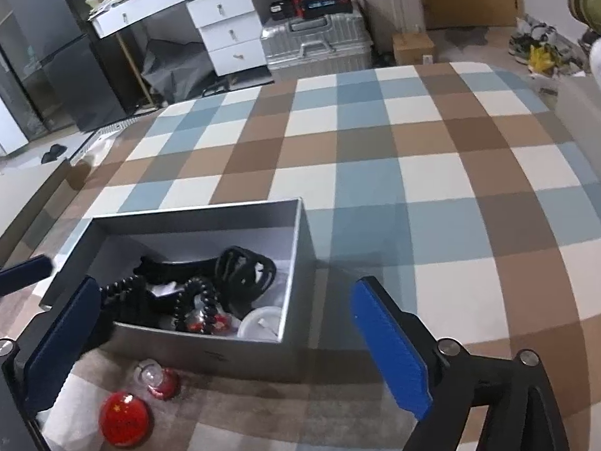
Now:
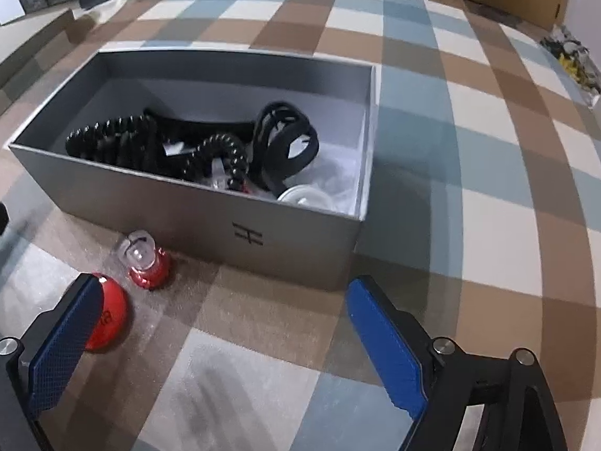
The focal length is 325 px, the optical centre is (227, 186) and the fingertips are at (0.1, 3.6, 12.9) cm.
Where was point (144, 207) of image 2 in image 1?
[147, 346]
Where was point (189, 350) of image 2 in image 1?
[197, 439]
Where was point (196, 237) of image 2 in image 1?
[190, 360]
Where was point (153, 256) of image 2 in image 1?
[161, 376]
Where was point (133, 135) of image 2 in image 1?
[129, 291]
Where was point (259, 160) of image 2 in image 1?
[225, 294]
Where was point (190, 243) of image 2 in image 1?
[187, 363]
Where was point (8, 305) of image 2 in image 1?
[60, 429]
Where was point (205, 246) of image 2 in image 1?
[199, 364]
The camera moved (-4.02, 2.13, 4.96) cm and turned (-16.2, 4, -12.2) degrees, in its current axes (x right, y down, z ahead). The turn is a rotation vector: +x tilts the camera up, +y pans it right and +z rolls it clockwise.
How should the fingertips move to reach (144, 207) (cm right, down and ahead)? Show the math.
Same point in image 1: (147, 346)
Lens distortion: too large to triangulate
Depth ≈ 14.4 cm
Right of the camera = (x - centre x) × depth / focal length = (144 - 227) × 14.4 / 325 = -3.7 cm
Down from the camera = (y - centre y) × depth / focal length = (207 - 186) × 14.4 / 325 = 0.9 cm
From the fingertips = (right, down, depth) - fingertips = (-3.7, 0.9, 14.4) - (0.1, 3.6, 12.9) = (-3.8, -2.7, 1.5) cm
Between the fingers? no
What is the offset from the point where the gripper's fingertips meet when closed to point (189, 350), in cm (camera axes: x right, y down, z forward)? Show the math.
Same point in image 1: (197, 439)
Lens distortion: too large to triangulate
Depth ≈ 13.9 cm
Right of the camera ≈ -1.8 cm
Down from the camera ≈ 7.7 cm
From the fingertips = (right, down, depth) - fingertips = (-1.8, 7.7, 13.9) - (0.1, 3.6, 12.9) = (-1.9, 4.1, 1.0) cm
Between the fingers? no
